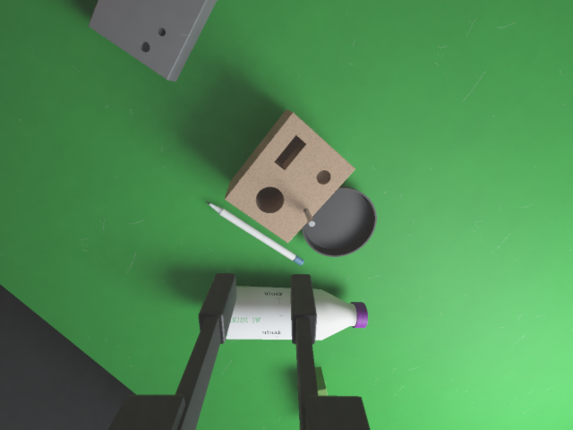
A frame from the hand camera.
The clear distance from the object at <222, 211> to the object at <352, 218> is 0.9 inches.
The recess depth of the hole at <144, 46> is 0.2 inches.
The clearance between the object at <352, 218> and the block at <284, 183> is 0.2 inches.
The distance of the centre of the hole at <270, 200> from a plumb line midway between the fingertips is 0.4 inches.
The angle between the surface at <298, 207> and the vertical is 89 deg.
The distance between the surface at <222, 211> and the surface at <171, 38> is 6.1 inches.
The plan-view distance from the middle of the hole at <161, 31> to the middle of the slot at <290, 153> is 5.1 inches.
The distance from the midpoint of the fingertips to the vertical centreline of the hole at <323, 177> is 2.3 inches.
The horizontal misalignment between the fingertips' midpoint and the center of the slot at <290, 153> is 2.0 inches.
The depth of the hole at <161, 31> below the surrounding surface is 0.4 inches.
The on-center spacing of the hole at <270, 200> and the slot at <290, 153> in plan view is 1.7 inches.
